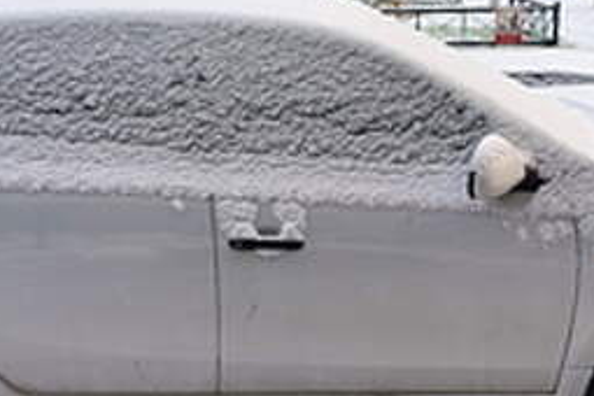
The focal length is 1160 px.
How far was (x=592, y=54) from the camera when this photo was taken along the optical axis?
1563 cm

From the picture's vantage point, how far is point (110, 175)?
3788 mm

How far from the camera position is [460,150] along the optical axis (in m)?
3.88

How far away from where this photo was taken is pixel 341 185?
382 cm

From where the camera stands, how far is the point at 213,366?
3910 millimetres

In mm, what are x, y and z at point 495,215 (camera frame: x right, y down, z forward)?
(656, 58, 3828)

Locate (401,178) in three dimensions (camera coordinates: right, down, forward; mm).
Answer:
(348, -65, 3838)

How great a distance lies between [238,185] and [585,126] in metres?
1.44

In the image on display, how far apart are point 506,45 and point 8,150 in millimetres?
13654

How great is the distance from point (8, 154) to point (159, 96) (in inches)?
21.1

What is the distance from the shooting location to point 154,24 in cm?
393

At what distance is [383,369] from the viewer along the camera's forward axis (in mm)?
3933

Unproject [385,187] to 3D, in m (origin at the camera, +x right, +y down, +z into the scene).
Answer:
(0.29, -0.03, 3.82)

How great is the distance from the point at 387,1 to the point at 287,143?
65.0 ft

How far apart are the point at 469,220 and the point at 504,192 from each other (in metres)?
0.15

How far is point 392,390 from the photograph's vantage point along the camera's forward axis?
3.96 m

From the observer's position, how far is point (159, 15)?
3.95m
